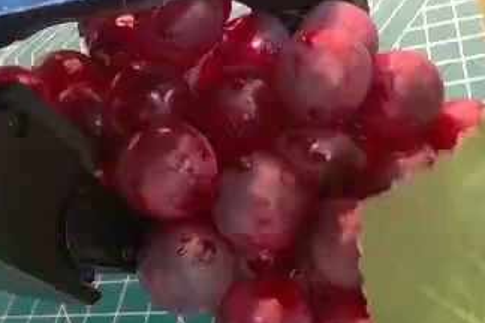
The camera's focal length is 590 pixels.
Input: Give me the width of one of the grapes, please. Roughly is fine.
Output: 17 millimetres
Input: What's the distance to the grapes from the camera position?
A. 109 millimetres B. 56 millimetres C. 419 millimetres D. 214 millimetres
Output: A.
